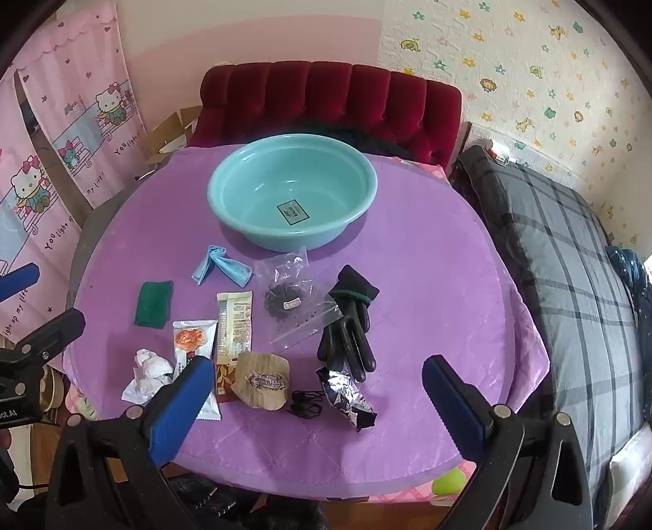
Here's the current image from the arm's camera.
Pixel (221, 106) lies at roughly 97.1 centimetres from the camera.
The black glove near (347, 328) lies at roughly 30.5 centimetres from the camera.
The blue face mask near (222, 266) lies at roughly 35.2 centimetres from the camera.
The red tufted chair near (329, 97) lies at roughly 94.1 centimetres from the camera.
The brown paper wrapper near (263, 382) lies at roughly 25.2 centimetres from the camera.
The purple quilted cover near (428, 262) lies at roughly 40.1 centimetres from the camera.
